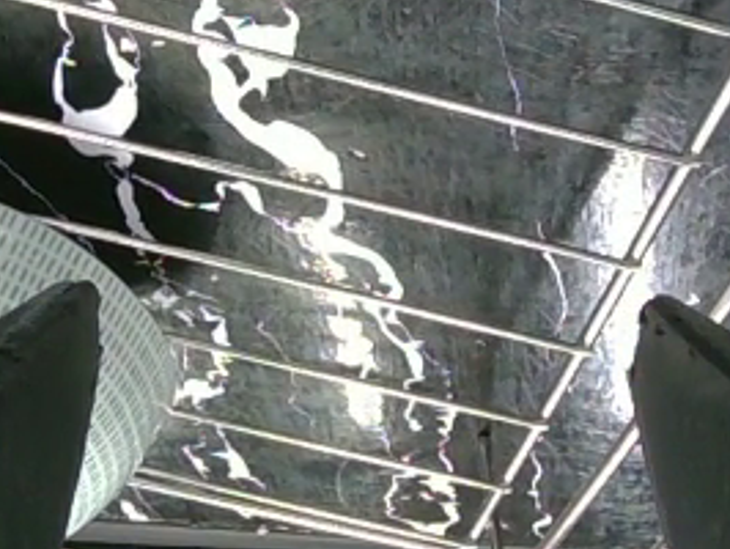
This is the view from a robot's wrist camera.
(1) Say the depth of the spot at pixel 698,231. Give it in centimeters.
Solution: 24.4 cm
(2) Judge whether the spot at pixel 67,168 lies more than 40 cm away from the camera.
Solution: No
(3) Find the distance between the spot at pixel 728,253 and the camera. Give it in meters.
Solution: 0.248 m
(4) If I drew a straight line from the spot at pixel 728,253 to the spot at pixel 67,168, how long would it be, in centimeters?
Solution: 15.8 cm
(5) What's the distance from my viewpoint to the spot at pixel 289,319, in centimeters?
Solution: 29.0 cm
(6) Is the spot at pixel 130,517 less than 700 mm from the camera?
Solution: Yes
